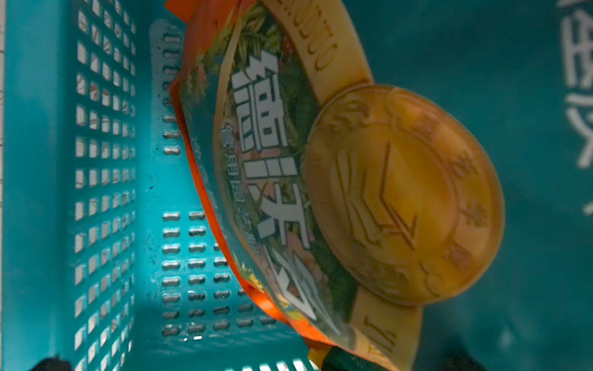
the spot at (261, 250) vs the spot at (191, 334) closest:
The spot at (261, 250).
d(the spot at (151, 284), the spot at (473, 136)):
19.4 centimeters.
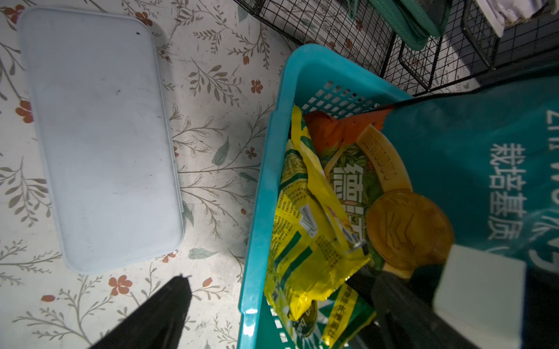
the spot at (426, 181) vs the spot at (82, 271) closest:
The spot at (426, 181).
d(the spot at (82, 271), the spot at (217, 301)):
13.1 centimeters.
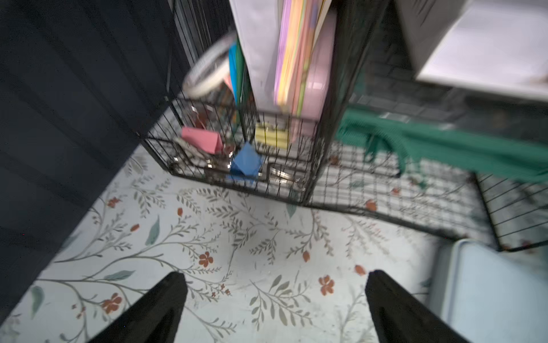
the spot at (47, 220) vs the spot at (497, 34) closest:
The spot at (497, 34).
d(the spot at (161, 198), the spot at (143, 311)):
20.2 centimeters.
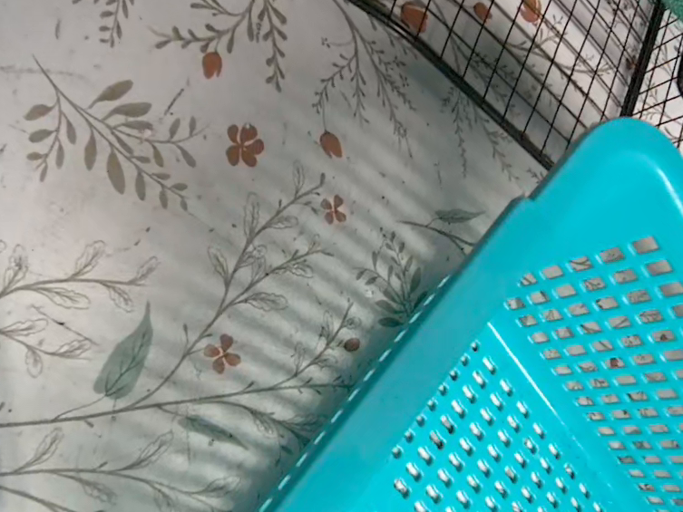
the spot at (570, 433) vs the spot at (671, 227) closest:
The spot at (671, 227).
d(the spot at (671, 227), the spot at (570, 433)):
13.9 centimeters.
